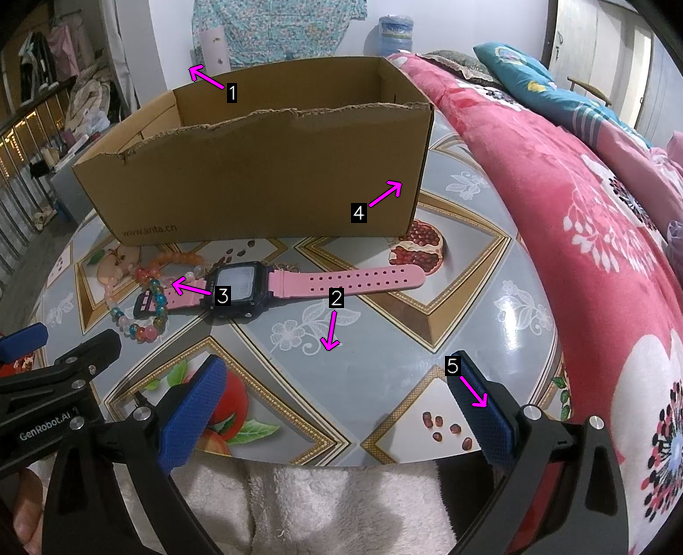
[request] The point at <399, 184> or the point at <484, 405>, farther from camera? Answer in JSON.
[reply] {"value": "point at <399, 184>"}
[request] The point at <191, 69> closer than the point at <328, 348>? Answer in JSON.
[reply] {"value": false}
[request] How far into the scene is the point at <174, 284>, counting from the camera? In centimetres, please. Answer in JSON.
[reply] {"value_cm": 19.0}
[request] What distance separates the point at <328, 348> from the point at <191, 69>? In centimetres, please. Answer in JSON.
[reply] {"value_cm": 237.1}
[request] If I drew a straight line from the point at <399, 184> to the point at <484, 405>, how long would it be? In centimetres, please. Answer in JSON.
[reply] {"value_cm": 14.9}
